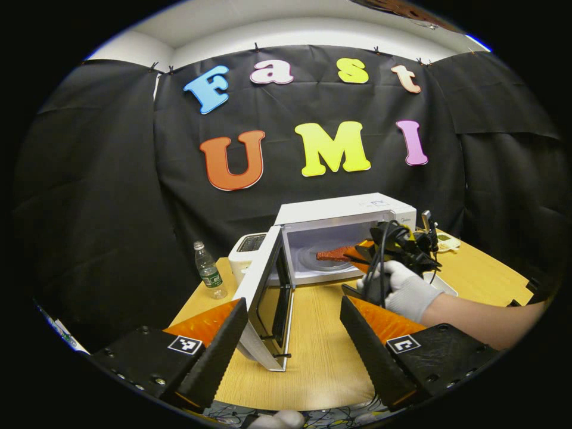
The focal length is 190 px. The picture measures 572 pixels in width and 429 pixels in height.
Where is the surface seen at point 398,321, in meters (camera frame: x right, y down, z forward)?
(0.071, 0.078, 0.088)

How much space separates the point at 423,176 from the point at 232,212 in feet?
3.257

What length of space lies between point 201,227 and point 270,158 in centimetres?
48.2

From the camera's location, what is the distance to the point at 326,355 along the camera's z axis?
0.910 ft

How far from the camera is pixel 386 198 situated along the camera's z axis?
600 mm

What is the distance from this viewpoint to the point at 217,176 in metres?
0.794

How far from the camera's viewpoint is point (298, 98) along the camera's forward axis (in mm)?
757

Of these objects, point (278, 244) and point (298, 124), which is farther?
point (298, 124)

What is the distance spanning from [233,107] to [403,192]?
0.961 m

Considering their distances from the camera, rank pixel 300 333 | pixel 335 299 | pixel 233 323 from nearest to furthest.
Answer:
pixel 233 323 < pixel 300 333 < pixel 335 299

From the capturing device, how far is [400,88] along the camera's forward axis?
69.9cm

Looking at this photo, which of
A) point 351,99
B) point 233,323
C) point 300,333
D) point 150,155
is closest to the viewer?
point 233,323

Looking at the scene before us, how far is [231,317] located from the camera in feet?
0.355

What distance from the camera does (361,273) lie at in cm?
52.0

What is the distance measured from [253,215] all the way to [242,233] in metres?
0.105

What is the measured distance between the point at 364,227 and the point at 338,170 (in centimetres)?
37.4

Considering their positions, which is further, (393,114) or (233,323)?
(393,114)

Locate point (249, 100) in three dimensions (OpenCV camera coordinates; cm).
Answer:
(-18.3, -61.3, 74.3)

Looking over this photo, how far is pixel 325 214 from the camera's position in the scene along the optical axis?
0.504 m

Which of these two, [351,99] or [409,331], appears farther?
[351,99]

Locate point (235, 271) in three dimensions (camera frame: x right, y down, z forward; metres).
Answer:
(-0.144, 0.183, 0.503)

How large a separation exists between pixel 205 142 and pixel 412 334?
93.1 cm

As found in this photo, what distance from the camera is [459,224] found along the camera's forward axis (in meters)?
0.796
